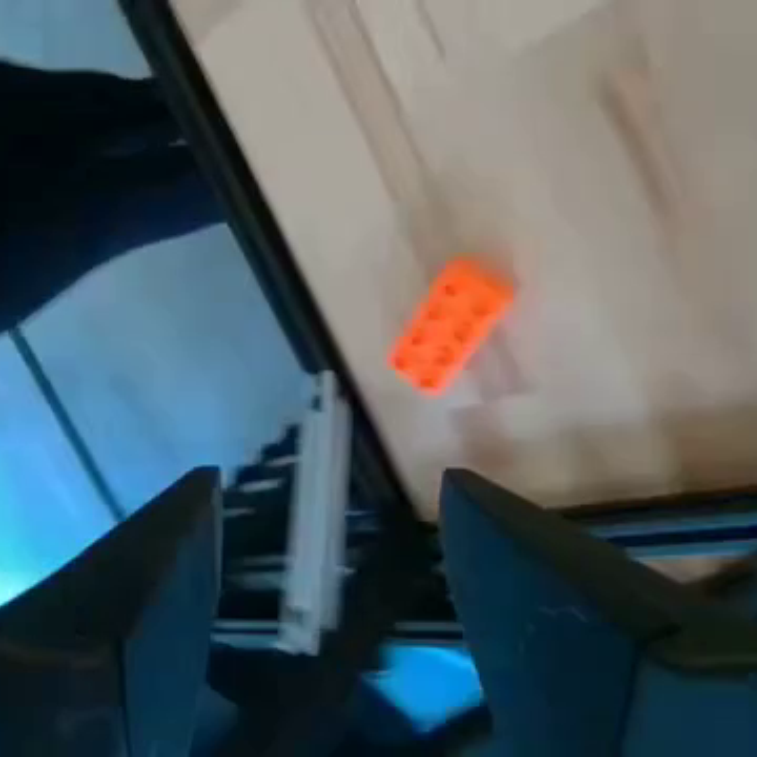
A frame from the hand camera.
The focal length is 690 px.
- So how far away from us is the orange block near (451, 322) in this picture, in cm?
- The orange block near (451, 322) sits about 32.5 centimeters away.
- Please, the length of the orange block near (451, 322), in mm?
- Best guess, 72 millimeters.
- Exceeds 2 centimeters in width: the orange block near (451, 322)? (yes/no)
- yes
